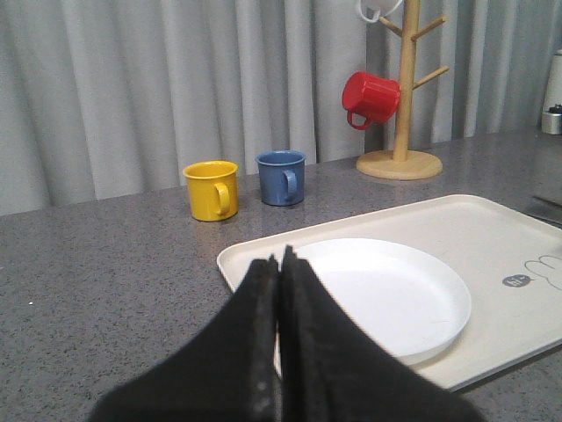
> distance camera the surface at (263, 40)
740 millimetres.
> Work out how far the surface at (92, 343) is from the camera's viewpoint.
375 millimetres.
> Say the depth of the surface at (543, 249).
485 millimetres.
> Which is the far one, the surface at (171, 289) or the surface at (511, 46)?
The surface at (511, 46).
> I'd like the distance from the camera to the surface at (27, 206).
678 millimetres.
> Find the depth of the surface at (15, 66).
625 millimetres.
